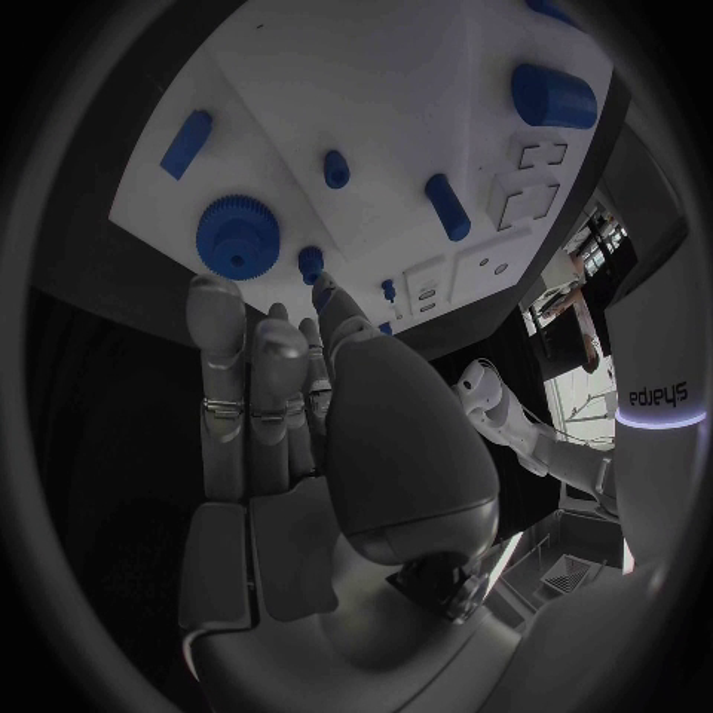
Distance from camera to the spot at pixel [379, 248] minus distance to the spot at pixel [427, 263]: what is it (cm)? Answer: -2.8 cm
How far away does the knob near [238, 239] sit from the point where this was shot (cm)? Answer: 10.5 cm
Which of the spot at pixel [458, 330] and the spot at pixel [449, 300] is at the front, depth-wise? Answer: The spot at pixel [449, 300]
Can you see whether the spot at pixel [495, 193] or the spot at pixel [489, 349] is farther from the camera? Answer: The spot at pixel [489, 349]
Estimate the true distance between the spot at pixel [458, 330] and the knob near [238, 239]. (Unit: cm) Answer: 49.9 cm
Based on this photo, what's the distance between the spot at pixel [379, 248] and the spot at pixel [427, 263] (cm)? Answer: 6.5 cm
